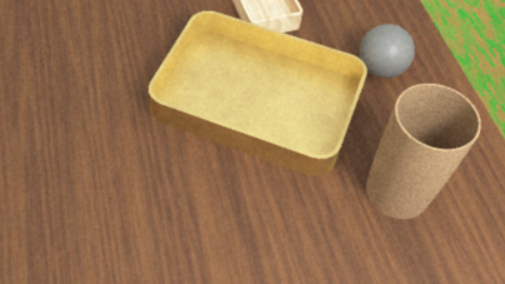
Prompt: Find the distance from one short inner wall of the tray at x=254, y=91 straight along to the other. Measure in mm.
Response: 166

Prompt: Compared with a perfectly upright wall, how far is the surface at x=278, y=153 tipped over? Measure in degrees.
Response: 0

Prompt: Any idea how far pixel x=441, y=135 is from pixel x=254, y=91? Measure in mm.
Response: 171

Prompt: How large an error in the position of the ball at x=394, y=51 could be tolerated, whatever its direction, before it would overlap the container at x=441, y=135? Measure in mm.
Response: 82

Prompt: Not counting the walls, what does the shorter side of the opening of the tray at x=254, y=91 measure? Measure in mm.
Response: 116

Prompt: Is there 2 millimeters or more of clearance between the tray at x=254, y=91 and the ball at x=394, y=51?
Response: yes

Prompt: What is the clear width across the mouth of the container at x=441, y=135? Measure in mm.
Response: 56

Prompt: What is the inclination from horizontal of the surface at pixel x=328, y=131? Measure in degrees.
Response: 0

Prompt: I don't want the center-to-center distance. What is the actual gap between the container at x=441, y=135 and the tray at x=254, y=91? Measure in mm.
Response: 28

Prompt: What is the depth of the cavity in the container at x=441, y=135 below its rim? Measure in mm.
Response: 96

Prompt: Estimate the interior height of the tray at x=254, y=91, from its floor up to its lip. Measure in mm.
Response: 24

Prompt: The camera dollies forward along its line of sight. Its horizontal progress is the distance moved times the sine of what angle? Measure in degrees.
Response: 35

